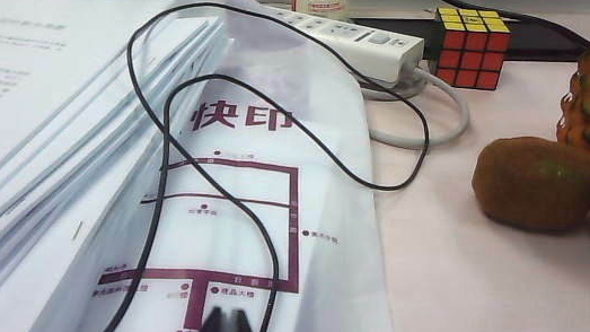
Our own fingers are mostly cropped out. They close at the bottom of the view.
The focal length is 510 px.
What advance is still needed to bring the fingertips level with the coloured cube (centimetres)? Looks like 37.4 centimeters.
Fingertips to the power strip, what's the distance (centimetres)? Something like 38.0 centimeters.
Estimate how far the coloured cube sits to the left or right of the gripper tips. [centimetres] Just about 17.9 centimeters right.
